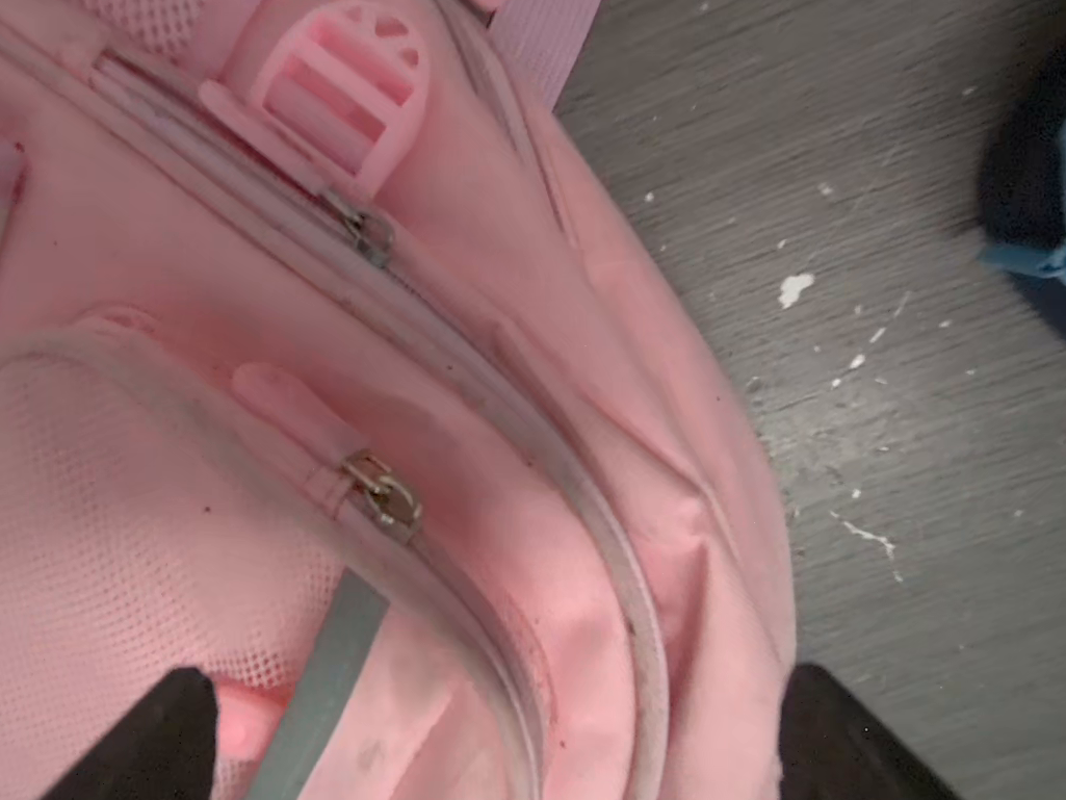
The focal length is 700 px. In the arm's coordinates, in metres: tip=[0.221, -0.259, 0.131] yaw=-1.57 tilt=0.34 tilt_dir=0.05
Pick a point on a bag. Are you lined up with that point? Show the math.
Bag: pixel (68, 385)
Going straight down, the gripper lands at: (481, 584)
Offset right in the image ≈ -0.080 m
Offset up in the image ≈ 0.033 m
Image right, in the arm's axes = (cos(yaw), sin(yaw)) = (cos(-1.57), sin(-1.57)) = (0.001, -1.000)
Image up, in the arm's axes = (-sin(yaw), cos(yaw)) = (1.000, 0.001)
Move = offset right · image right + offset up · image up = -0.080 · (0.001, -1.000) + 0.033 · (1.000, 0.001) = (0.033, 0.080) m
Target = tip + move = (0.221, -0.259) + (0.033, 0.080) = (0.254, -0.179) m
Length of the move = √(0.033² + 0.080²) = 0.087 m
Lined up (within 0.02 m)? 0.087 ≥ 0.02, so no
